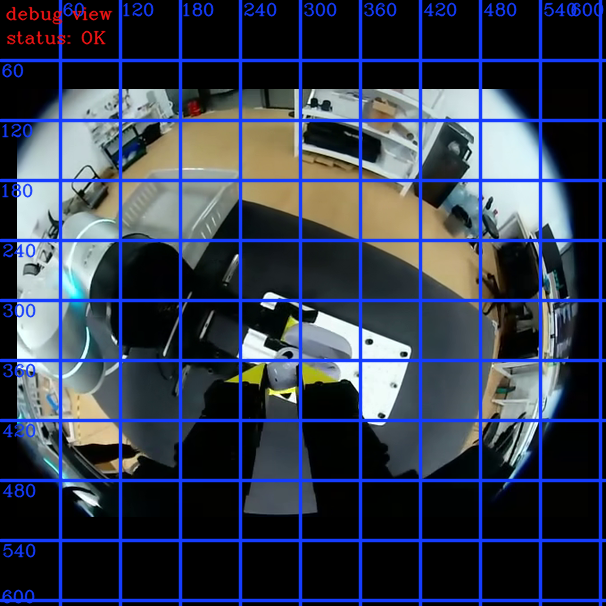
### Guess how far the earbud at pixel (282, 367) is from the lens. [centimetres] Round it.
around 11 cm

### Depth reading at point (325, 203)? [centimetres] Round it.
around 134 cm

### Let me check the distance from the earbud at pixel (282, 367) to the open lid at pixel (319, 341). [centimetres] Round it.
around 3 cm

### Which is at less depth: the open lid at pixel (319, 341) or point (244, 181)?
the open lid at pixel (319, 341)

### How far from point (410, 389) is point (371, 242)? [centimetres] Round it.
around 117 cm

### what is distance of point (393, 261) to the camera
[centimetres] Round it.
around 36 cm

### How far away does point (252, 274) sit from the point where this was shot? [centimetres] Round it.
around 35 cm

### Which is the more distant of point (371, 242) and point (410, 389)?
point (371, 242)

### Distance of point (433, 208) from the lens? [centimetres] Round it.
around 141 cm

